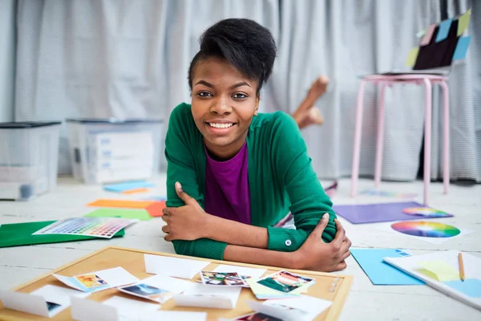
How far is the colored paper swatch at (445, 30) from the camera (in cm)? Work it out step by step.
Endpoints: (446, 19), (440, 41)
Physical span ≈ 9.8 cm
Span in pixels = sqrt((446 - 440)^2 + (41 - 19)^2) = 23 px
Focal length ≈ 420 px
Distance = focal length * physical span / span in pixels = 420 * 9.8 / 23 = 179.0 cm
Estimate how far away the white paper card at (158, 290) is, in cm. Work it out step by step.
Endpoints: (118, 289), (191, 282)
Physical span ≈ 13.3 cm
Span in pixels = sqrt((191 - 118)^2 + (289 - 282)^2) = 73 px
Distance = focal length * physical span / span in pixels = 420 * 13.3 / 73 = 76.5 cm
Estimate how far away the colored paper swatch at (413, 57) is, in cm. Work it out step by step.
Endpoints: (416, 46), (409, 67)
Physical span ≈ 10.1 cm
Span in pixels = sqrt((416 - 409)^2 + (67 - 46)^2) = 22 px
Distance = focal length * physical span / span in pixels = 420 * 10.1 / 22 = 192.8 cm
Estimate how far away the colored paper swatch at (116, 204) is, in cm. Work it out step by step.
Endpoints: (90, 202), (149, 204)
Physical span ≈ 24.2 cm
Span in pixels = sqrt((149 - 90)^2 + (204 - 202)^2) = 59 px
Distance = focal length * physical span / span in pixels = 420 * 24.2 / 59 = 172.3 cm
